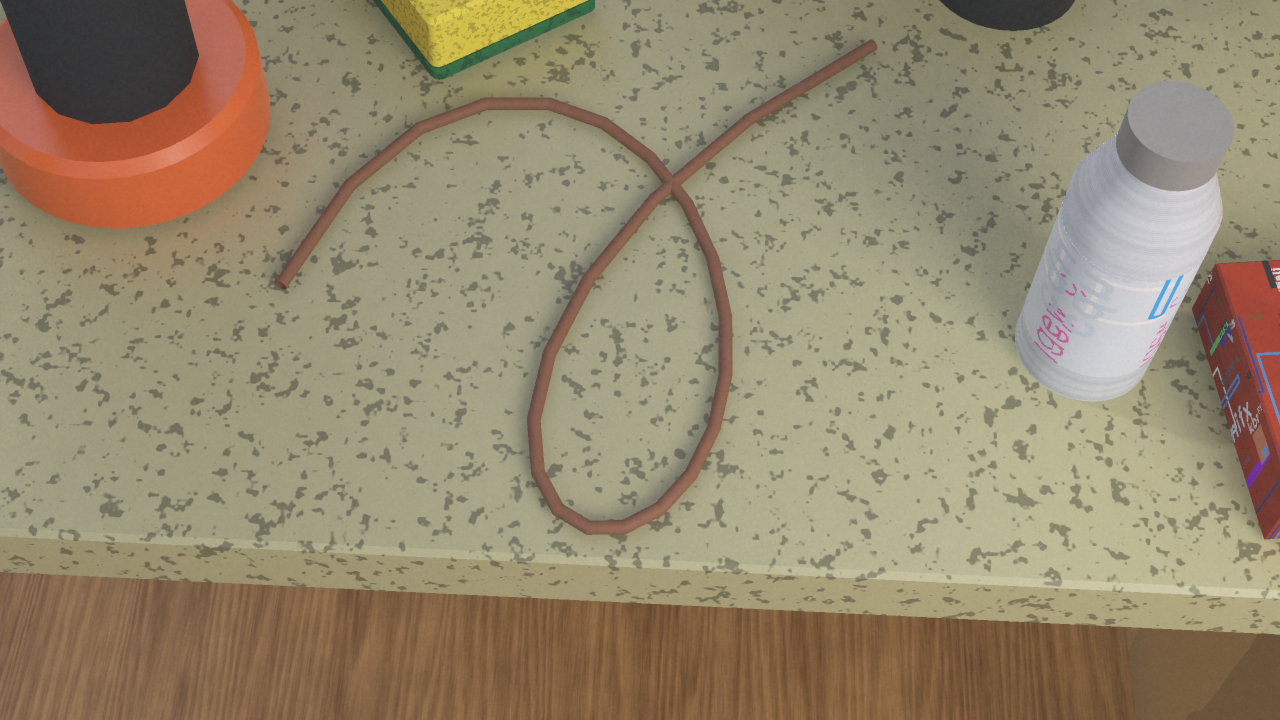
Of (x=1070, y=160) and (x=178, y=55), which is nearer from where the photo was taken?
(x=178, y=55)

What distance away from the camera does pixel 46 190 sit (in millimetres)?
592

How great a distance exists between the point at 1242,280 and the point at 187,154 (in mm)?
351

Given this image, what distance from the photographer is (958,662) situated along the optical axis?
1.320 meters

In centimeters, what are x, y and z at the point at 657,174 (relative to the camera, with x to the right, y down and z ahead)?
(0.6, -6.6, 62.4)

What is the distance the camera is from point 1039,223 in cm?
62.1

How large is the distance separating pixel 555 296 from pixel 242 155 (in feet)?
0.395

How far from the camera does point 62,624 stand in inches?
51.77

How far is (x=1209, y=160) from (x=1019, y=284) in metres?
0.124

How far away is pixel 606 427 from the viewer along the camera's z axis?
22.47 inches

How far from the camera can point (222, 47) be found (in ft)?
1.993

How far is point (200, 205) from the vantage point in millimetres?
608

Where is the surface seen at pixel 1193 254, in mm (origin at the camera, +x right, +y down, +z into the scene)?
(163, -31, 517)

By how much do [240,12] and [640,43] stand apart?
0.147m

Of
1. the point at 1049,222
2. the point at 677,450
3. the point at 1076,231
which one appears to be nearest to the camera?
the point at 1076,231

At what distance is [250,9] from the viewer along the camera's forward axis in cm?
66.5

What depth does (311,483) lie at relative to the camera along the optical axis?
556 mm

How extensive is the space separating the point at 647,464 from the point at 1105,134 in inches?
8.64

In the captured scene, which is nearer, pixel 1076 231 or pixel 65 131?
pixel 1076 231

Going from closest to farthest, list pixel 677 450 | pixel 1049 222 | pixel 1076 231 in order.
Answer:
1. pixel 1076 231
2. pixel 677 450
3. pixel 1049 222

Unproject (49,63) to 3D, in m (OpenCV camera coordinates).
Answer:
(-0.190, -0.095, 0.566)

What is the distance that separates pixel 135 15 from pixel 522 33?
0.153 metres

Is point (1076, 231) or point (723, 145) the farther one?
point (723, 145)
